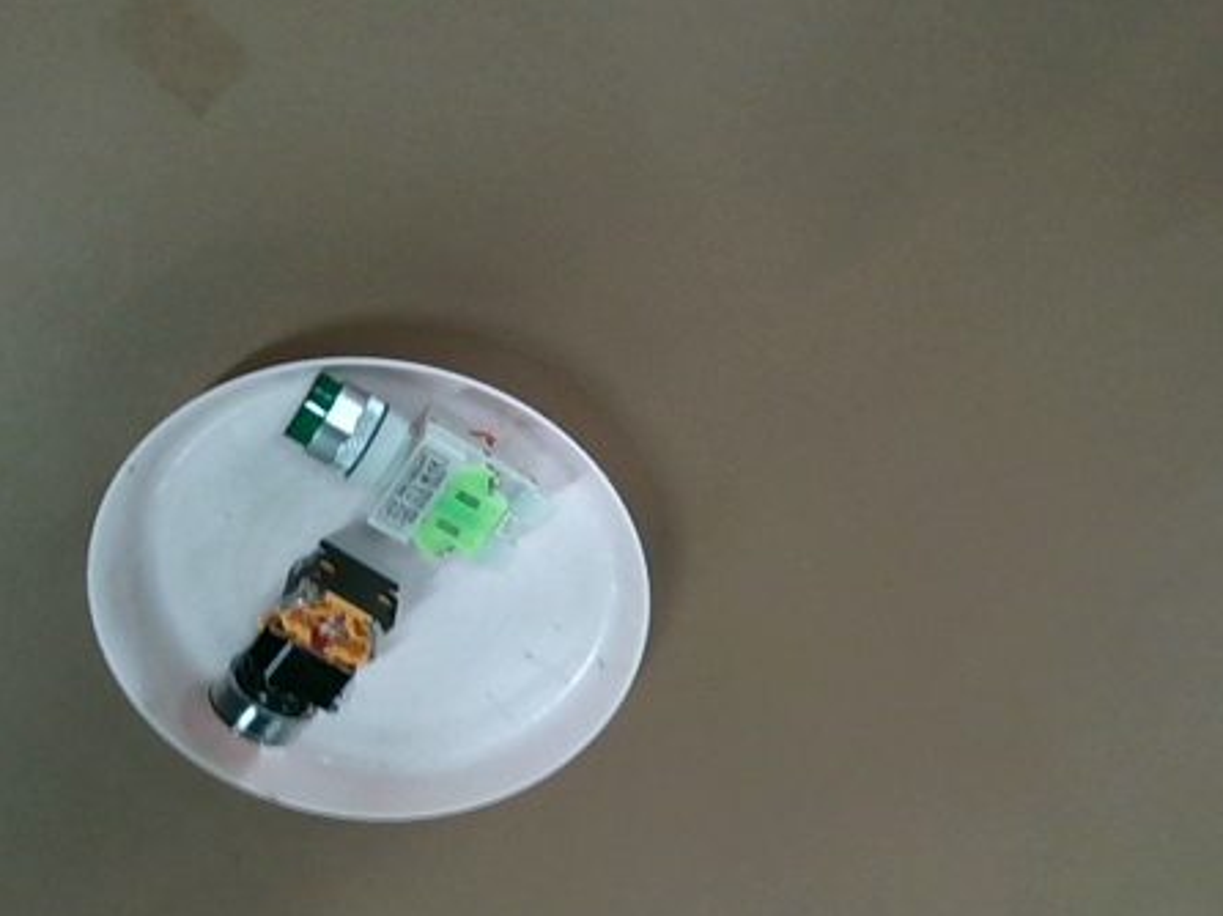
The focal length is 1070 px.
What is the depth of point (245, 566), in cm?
36.6
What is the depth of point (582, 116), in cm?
30.8
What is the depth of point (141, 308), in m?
0.316
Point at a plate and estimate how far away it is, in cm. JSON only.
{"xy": [505, 667], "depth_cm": 40.4}
